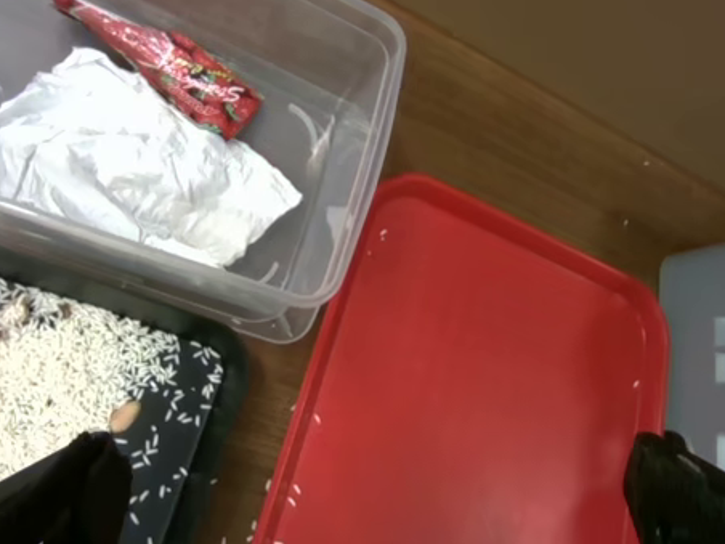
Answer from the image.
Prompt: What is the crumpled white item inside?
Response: It is inside the clear plastic container, next to a red wrapper.

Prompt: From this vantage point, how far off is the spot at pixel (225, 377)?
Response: 32.1 centimeters

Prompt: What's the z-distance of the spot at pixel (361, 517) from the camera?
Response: 33.0 centimeters

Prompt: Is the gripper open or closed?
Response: The gripper is open, with its two dark fingers wide apart at the left and right edges.

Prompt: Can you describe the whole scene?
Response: A clear plastic container holding a crumpled white item and a red wrapper sits on a brown wood-look surface, beside a red tray. At the lower left is a dark tray with many white, rice-like grains, and a few stray grains are scattered elsewhere. Part of a grey object shows at the right edge, and dark gripper fingers reach in from both sides.

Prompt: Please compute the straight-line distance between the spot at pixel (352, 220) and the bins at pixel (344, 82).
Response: 15.1 centimeters

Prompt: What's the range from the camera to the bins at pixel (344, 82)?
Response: 37.1 centimeters

